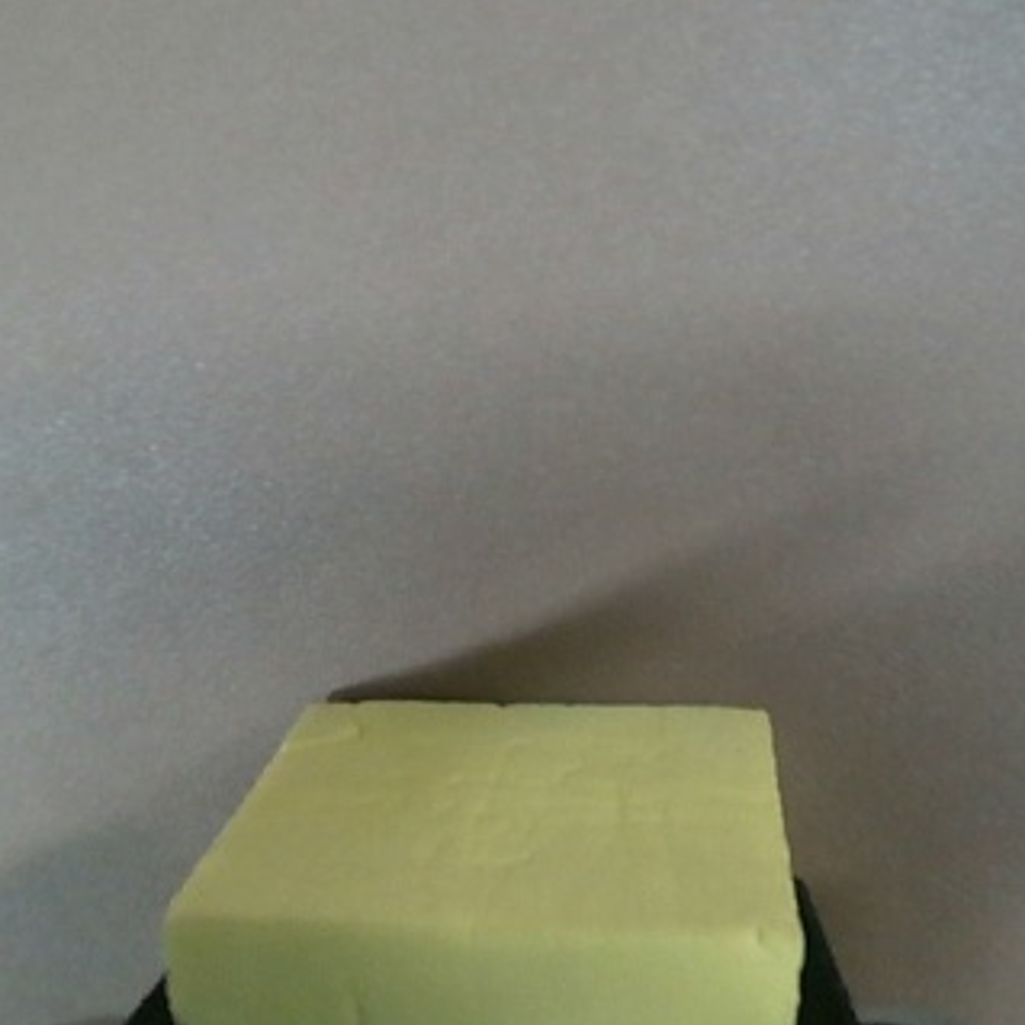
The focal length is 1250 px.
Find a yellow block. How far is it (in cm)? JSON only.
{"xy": [480, 943], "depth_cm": 11.6}
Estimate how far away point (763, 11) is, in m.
0.15
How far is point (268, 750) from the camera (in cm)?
17.8
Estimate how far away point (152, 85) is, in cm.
16.3
